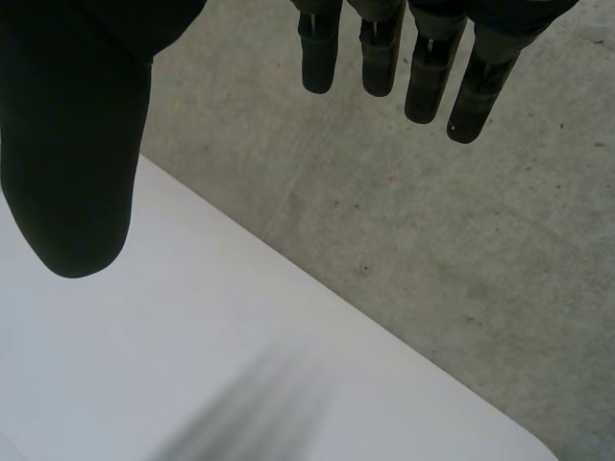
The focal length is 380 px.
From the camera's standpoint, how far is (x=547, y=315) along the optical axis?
0.62 metres

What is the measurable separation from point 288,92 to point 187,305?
0.45 meters

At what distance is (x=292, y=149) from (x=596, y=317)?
58.5 cm

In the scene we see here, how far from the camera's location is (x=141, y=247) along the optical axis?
549 mm

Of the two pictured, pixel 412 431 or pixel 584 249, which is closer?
pixel 412 431

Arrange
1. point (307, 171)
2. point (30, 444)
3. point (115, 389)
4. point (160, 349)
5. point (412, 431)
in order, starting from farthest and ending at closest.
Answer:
point (307, 171)
point (412, 431)
point (160, 349)
point (115, 389)
point (30, 444)

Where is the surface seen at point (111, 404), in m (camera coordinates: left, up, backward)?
(0.165, -0.153, -0.323)

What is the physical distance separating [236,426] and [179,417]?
0.184 feet

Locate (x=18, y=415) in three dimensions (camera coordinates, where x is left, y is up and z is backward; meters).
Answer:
(0.214, -0.141, -0.282)

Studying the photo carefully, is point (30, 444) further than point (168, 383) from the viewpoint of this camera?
No

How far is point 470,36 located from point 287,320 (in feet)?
1.75

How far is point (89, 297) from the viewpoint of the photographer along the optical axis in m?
0.42

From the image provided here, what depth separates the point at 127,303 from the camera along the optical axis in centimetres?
43.8

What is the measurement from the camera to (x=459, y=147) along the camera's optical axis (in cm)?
62.9

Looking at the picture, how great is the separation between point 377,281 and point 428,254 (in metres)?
0.11

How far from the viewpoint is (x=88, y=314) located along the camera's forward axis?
39.5 centimetres

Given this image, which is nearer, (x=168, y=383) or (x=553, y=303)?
(x=168, y=383)

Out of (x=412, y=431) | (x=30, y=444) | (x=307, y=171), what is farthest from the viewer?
(x=307, y=171)

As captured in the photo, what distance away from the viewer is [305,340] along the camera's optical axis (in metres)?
0.55

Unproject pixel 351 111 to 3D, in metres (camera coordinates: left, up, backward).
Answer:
(-0.085, 0.210, -0.687)

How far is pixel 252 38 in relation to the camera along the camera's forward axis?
2.417ft

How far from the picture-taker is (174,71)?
81.3cm

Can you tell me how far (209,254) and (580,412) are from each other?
666mm
